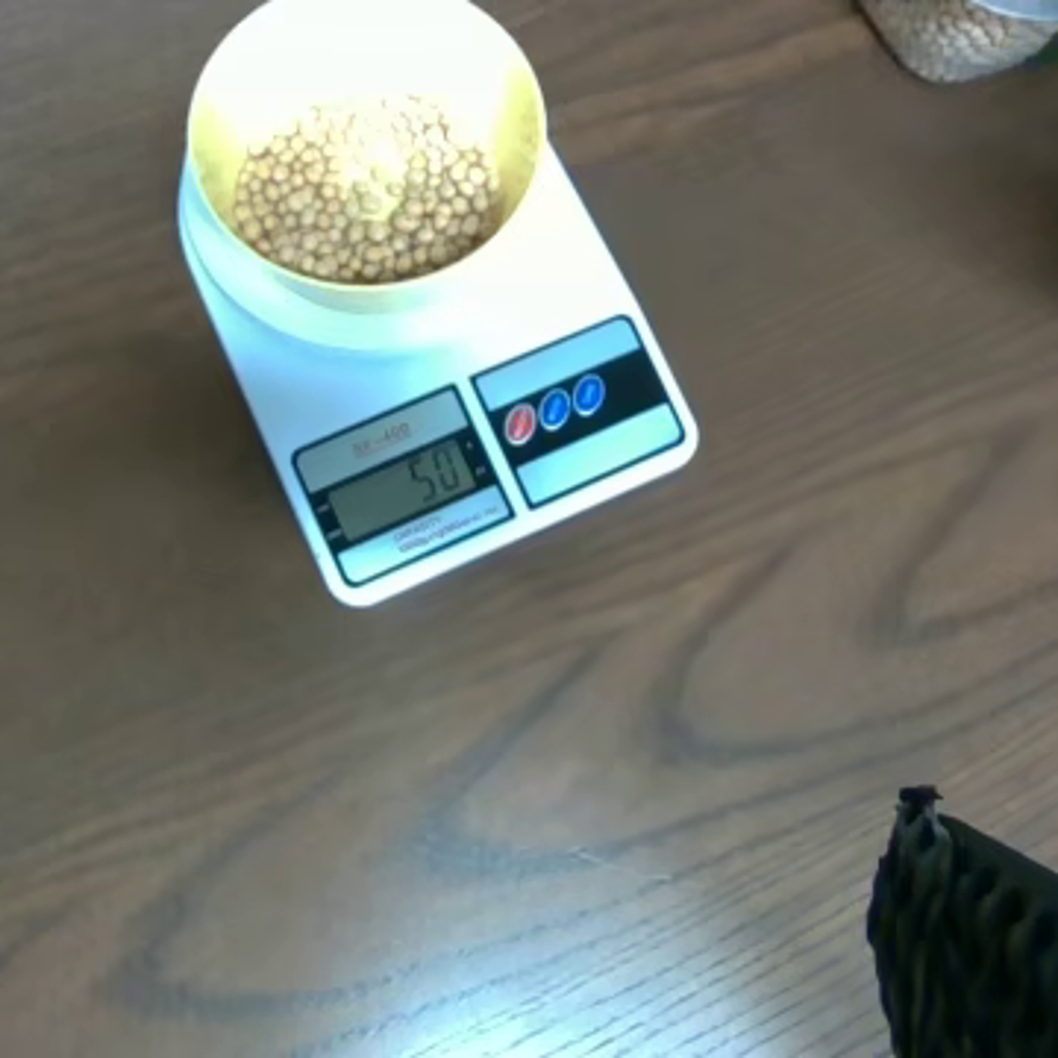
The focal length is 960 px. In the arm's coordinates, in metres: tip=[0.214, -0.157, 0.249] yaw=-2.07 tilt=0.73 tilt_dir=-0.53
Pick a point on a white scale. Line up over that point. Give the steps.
White scale: pixel (468, 415)
Going straight down, the gripper lands at: (412, 816)
Offset right in the picture ≈ 0.019 m
Offset up in the picture ≈ 0.144 m
Picture right, in the arm's axes = (cos(yaw), sin(yaw)) = (cos(-2.07), sin(-2.07)) = (-0.479, -0.878)
Picture up, in the arm's axes = (-sin(yaw), cos(yaw)) = (0.878, -0.479)
Move = offset right × picture right + offset up × picture up = 0.019 × (-0.479, -0.878) + 0.144 × (0.878, -0.479) = (0.117, -0.086) m
New position = tip + move = (0.214, -0.157) + (0.117, -0.086) = (0.331, -0.243) m
Length of the move = √(0.117² + (-0.086)²) = 0.145 m
Lined up already (within 0.02 m)? 0.145 ≥ 0.02, so no
